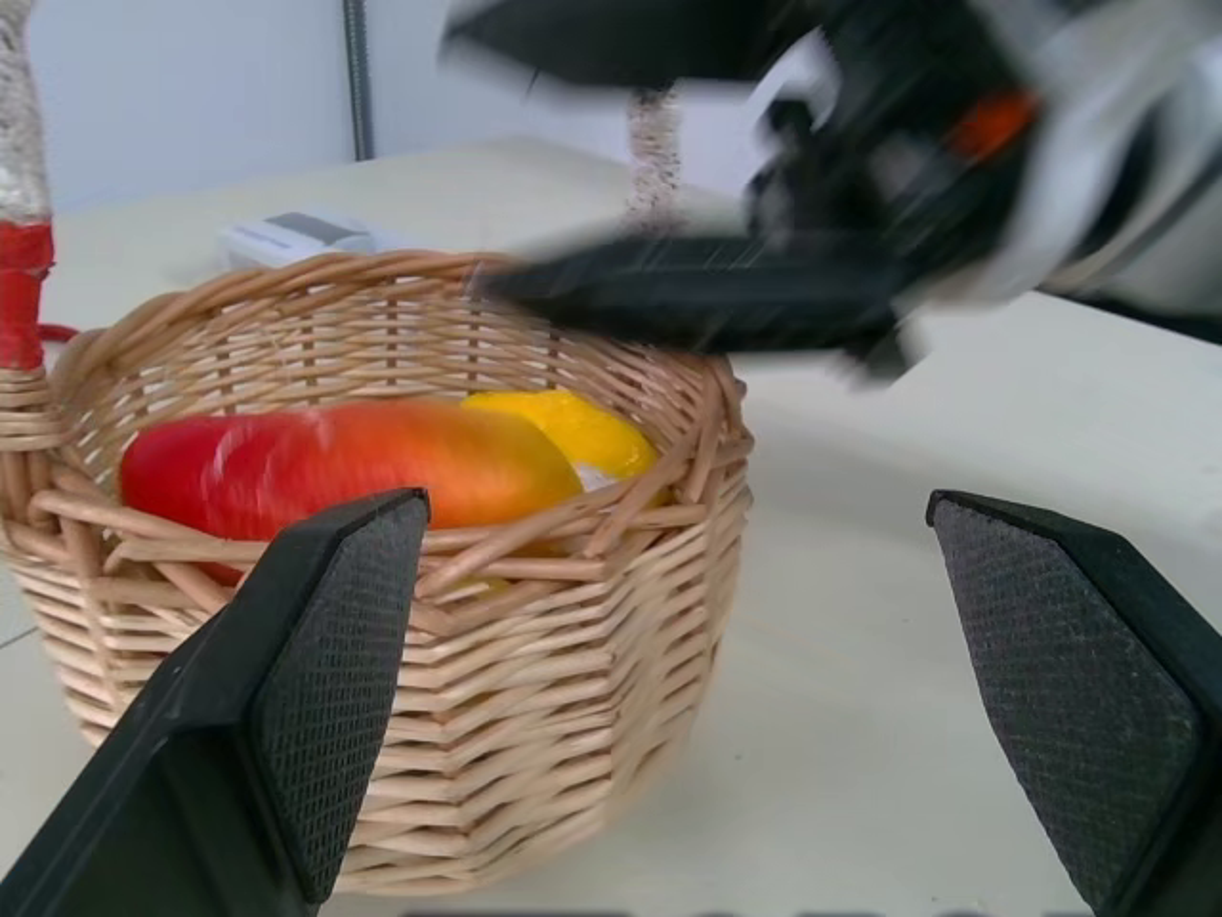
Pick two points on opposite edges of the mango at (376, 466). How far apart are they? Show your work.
Physical size ≈ 11.4 cm
Endpoints: (120, 484), (560, 454)
Apparent size = √((560 − 120)² + (484 − 454)²) = 441 px
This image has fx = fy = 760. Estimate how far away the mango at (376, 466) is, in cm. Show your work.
Depth = focal length × physical size ÷ apparent size = 760 × 11.4 ÷ 441 = 19.6 cm
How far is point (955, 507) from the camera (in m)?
0.097
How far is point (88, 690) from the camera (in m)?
0.171
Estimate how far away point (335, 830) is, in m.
0.071
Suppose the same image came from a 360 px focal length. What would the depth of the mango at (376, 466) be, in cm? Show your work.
Depth = focal length × physical size ÷ apparent size = 360 × 11.4 ÷ 441 = 9.3 cm
